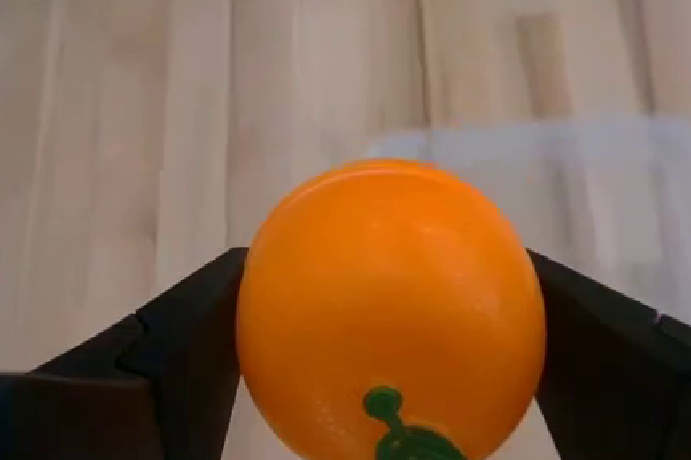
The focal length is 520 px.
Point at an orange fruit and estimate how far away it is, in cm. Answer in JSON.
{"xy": [391, 322], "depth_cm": 7.4}
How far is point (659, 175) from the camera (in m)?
0.328
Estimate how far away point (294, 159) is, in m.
0.349
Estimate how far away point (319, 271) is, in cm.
7.7
